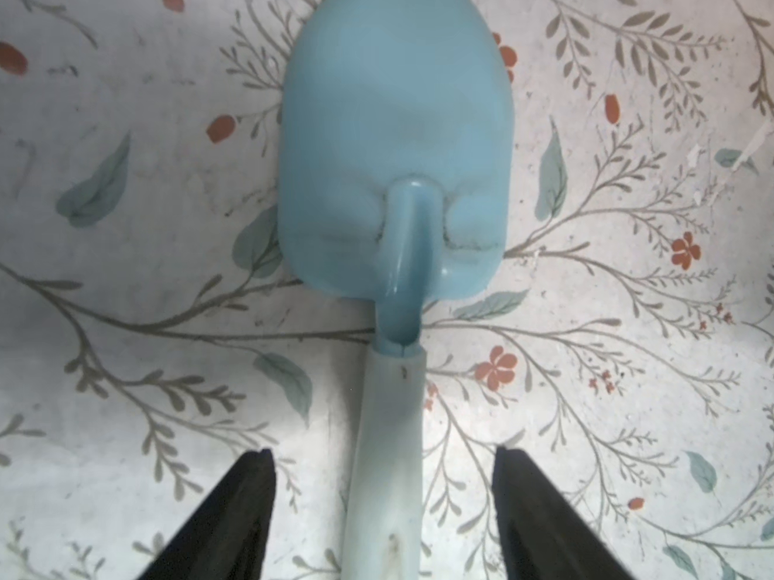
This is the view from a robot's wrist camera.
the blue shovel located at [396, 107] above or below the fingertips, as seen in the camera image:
above
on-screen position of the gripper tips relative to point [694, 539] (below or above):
above
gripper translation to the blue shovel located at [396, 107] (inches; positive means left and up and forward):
[-0.2, +2.8, +1.9]
